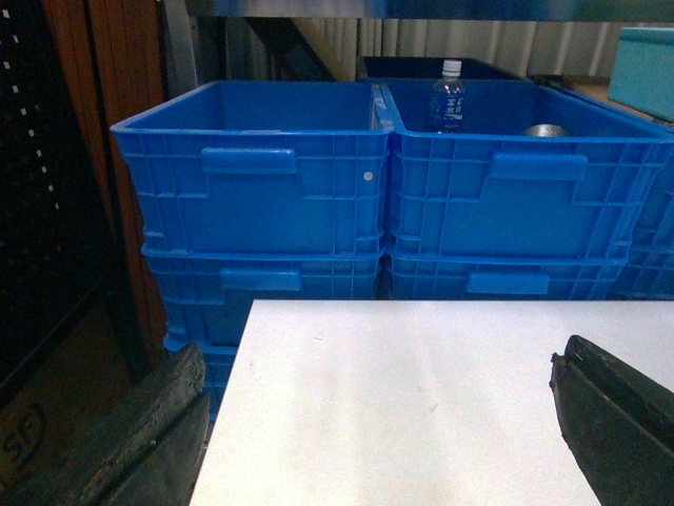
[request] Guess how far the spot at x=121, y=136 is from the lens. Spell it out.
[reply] forty-six centimetres
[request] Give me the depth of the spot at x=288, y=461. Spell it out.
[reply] thirty-five centimetres
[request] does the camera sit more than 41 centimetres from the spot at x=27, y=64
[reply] yes
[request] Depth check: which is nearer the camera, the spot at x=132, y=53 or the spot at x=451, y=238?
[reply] the spot at x=451, y=238
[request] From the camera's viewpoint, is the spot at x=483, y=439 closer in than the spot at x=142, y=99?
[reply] yes
